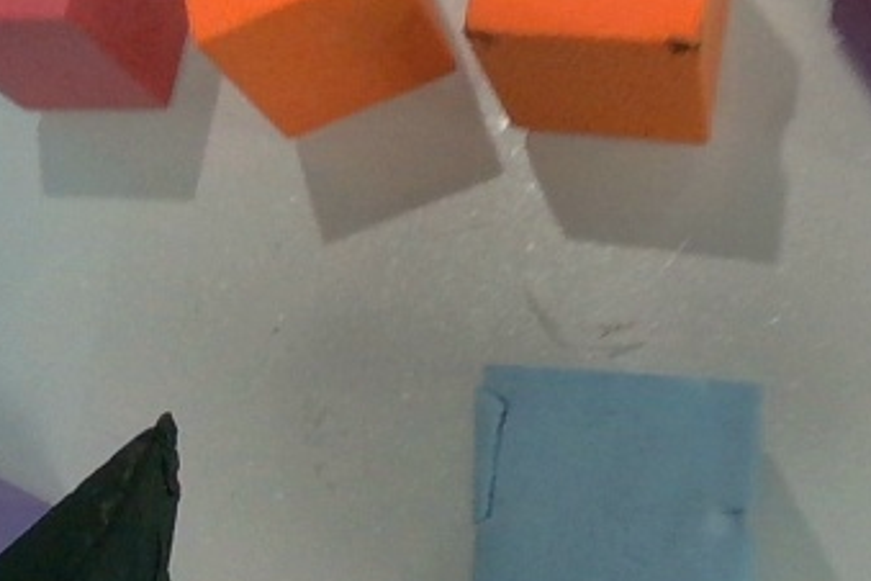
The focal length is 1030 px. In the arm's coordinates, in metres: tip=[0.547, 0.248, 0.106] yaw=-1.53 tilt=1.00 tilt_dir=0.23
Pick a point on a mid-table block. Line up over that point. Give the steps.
Mid-table block: at (617, 530)
Spot straight below the gripper: (676, 567)
Error right in the image ≈ -0.011 m
Error up in the image ≈ 0.007 m
Image right, in the arm's axes = (cos(yaw), sin(yaw)) = (cos(-1.53), sin(-1.53)) = (0.041, -0.999)
Image up, in the arm's axes = (-sin(yaw), cos(yaw)) = (0.999, 0.041)
Move = error right × image right + error up × image up = -0.011 × (0.041, -0.999) + 0.007 × (0.999, 0.041) = (0.007, 0.011) m
Target = tip + move = (0.547, 0.248) + (0.007, 0.011) = (0.554, 0.259) m
Length of the move = √(0.007² + 0.011²) = 0.013 m
Lined up before moving (within 0.02 m)? 0.013 < 0.02, so yes
